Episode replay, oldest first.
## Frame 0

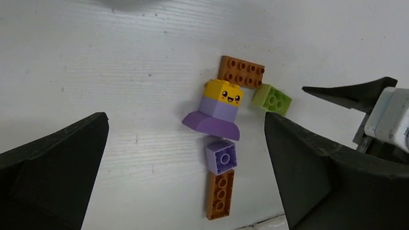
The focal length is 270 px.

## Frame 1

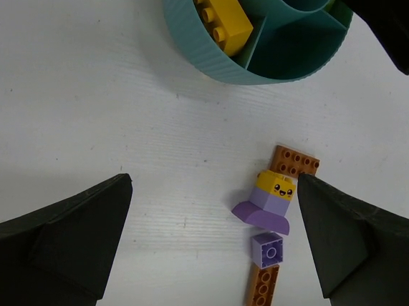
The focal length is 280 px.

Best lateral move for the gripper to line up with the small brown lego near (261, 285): right.
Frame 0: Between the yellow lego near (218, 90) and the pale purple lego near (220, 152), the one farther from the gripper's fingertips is the pale purple lego.
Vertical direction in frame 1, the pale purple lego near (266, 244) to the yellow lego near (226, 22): up.
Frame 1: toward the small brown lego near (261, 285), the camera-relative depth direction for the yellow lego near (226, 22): farther
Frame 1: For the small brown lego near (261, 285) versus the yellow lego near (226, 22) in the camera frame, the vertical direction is down.
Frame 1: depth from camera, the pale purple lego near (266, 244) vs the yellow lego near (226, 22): farther
